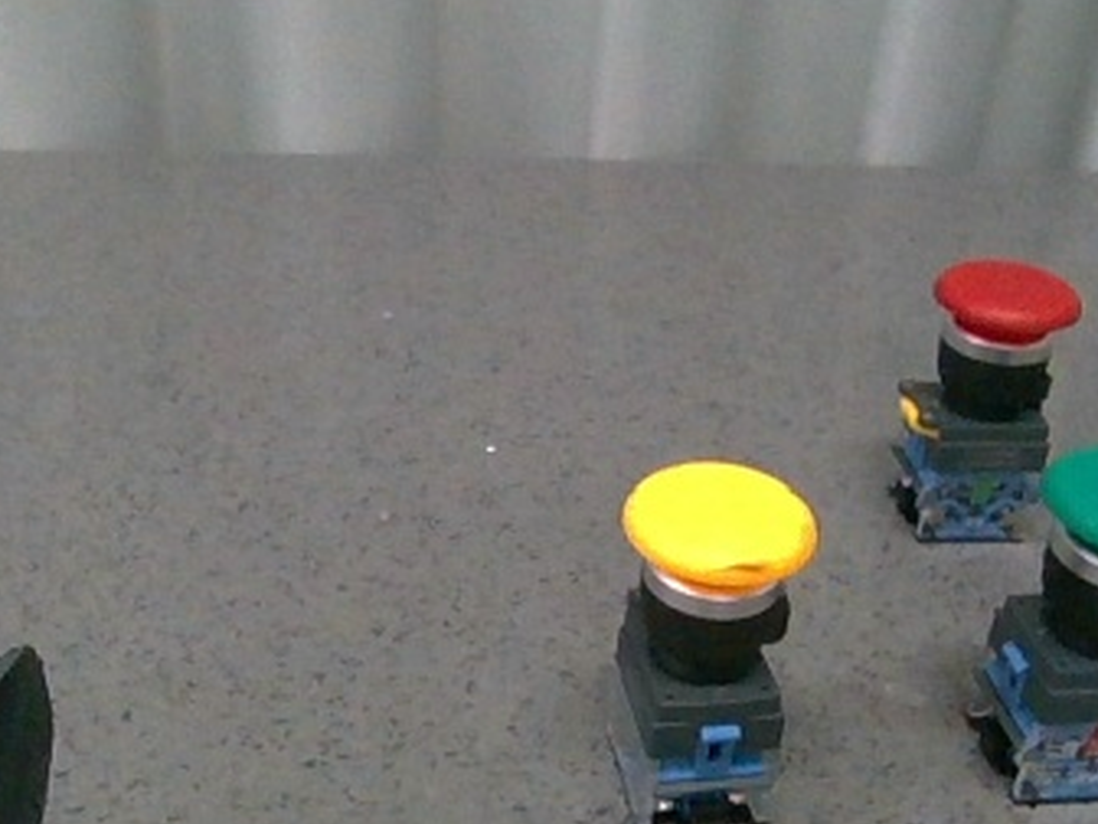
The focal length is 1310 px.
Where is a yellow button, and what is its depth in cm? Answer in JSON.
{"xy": [714, 524], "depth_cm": 25.7}
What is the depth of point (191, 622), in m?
0.345
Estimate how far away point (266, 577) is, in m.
0.362
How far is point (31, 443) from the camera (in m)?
0.423
